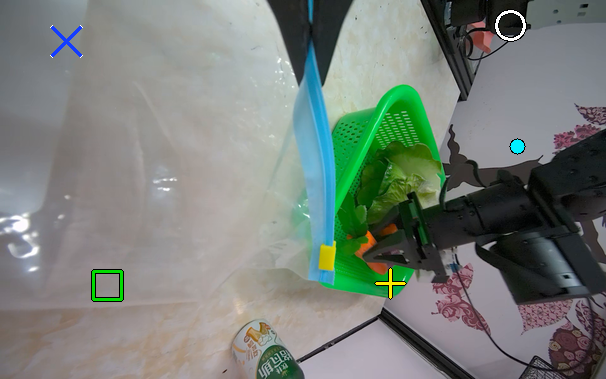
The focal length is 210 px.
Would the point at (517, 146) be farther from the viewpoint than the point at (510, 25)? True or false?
True.

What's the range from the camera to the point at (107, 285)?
About 19.9cm.

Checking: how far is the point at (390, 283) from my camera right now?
About 47.2cm.

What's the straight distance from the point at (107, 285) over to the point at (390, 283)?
About 46.8cm.

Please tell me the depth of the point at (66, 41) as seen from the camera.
About 14.4cm.

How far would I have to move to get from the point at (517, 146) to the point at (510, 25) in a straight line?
About 35.0cm.

